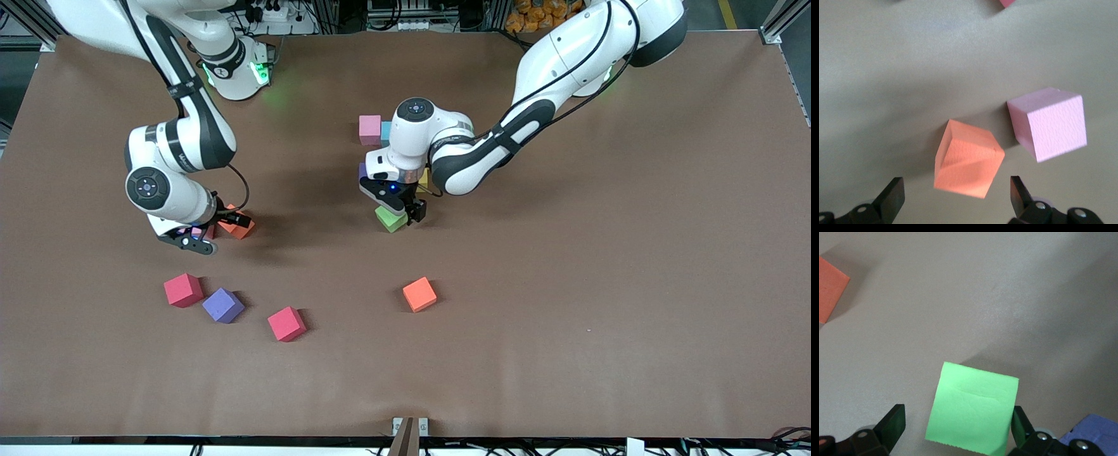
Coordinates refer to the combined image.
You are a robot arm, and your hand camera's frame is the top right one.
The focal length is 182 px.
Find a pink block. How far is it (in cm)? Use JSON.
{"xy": [1048, 122], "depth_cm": 18.3}
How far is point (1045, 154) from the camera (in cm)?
19.3
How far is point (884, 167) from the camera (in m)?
0.238
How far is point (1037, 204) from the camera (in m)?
0.104
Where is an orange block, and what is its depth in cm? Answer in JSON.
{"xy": [968, 160], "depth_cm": 18.2}
